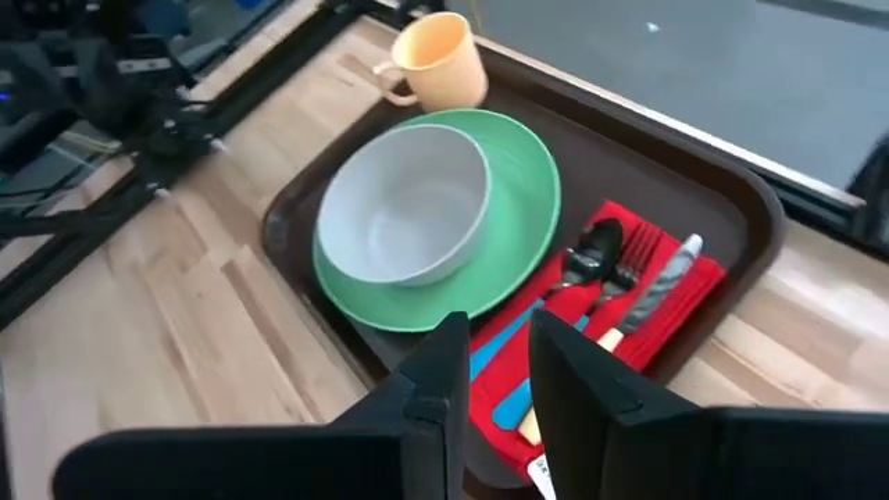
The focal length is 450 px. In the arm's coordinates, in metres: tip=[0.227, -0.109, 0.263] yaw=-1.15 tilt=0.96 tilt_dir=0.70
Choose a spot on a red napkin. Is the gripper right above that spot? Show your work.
Red napkin: at (504, 374)
Spot straight below the gripper: (601, 459)
Gap right in the picture ≈ -0.065 m
Gap up in the picture ≈ 0.065 m
Picture right, in the arm's axes = (cos(yaw), sin(yaw)) = (cos(-1.15), sin(-1.15)) = (0.408, -0.913)
Picture up, in the arm's axes = (-sin(yaw), cos(yaw)) = (0.913, 0.408)
Move = gap right × picture right + gap up × picture up = -0.065 × (0.408, -0.913) + 0.065 × (0.913, 0.408) = (0.033, 0.086) m
Goal = tip + move = (0.227, -0.109) + (0.033, 0.086) = (0.260, -0.023) m
Distance to move = √(0.033² + 0.086²) = 0.092 m
Lined up (within 0.02 m)? 0.092 ≥ 0.02, so no
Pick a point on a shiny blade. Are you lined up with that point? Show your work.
Shiny blade: at (681, 263)
Spot straight below the gripper: (601, 459)
Gap right in the picture ≈ 0.087 m
Gap up in the picture ≈ 0.140 m
Picture right, in the arm's axes = (cos(yaw), sin(yaw)) = (cos(-1.15), sin(-1.15)) = (0.408, -0.913)
Picture up, in the arm's axes = (-sin(yaw), cos(yaw)) = (0.913, 0.408)
Move = gap right × picture right + gap up × picture up = 0.087 × (0.408, -0.913) + 0.140 × (0.913, 0.408) = (0.163, -0.022) m
Goal = tip + move = (0.227, -0.109) + (0.163, -0.022) = (0.390, -0.131) m
Distance to move = √(0.163² + (-0.022)²) = 0.164 m
Lined up (within 0.02 m)? 0.164 ≥ 0.02, so no
